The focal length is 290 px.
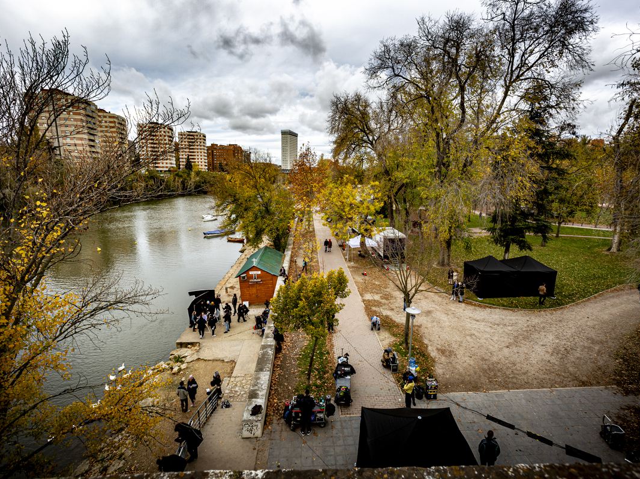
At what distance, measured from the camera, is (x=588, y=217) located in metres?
28.7

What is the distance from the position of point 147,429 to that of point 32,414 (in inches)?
187

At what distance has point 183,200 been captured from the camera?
79090 millimetres

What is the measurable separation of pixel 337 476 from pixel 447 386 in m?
8.52

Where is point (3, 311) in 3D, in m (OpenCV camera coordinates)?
(-6.15, 1.39, 5.76)

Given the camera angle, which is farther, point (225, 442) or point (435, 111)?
point (435, 111)

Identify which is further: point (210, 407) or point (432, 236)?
point (432, 236)

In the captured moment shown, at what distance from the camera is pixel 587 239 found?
94.5ft

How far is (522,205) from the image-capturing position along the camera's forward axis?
1891 cm

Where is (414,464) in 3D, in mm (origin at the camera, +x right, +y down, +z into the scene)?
(1849, 4373, 5547)

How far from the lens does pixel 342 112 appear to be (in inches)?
893

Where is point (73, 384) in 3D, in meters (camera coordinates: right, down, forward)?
(-10.13, 5.99, 12.12)

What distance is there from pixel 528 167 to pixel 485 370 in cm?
1163

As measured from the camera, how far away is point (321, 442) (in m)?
7.14

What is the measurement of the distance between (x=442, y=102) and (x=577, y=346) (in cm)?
1340

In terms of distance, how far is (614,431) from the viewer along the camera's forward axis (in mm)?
6650

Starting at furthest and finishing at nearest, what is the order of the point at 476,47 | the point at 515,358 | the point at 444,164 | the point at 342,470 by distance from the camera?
1. the point at 444,164
2. the point at 476,47
3. the point at 515,358
4. the point at 342,470

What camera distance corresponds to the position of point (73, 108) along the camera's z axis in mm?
6746

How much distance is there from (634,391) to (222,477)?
40.7ft

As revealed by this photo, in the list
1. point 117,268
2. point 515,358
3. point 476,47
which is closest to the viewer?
point 515,358

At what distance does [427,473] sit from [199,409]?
760 cm

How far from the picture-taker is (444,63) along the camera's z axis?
16024mm
